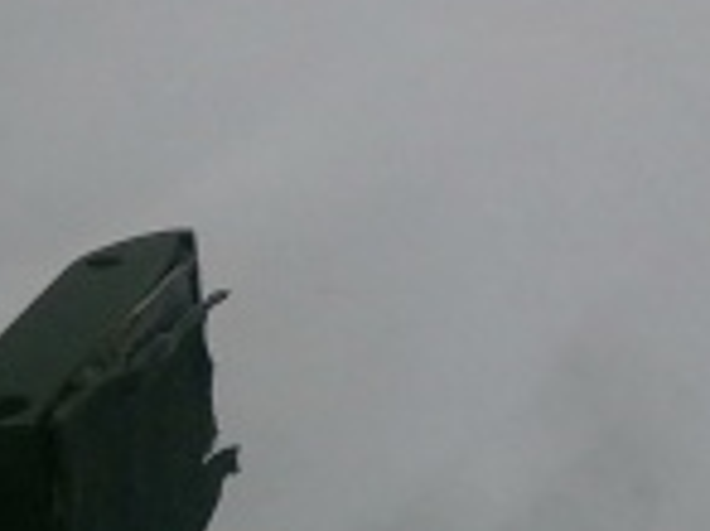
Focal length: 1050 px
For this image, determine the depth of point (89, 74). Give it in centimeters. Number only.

20.1

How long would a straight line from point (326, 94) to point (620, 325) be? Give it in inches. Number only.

2.8

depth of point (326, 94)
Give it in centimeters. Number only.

19.7

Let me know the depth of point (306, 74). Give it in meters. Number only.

0.201

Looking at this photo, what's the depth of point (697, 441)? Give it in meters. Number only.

0.148

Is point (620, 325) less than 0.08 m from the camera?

No.

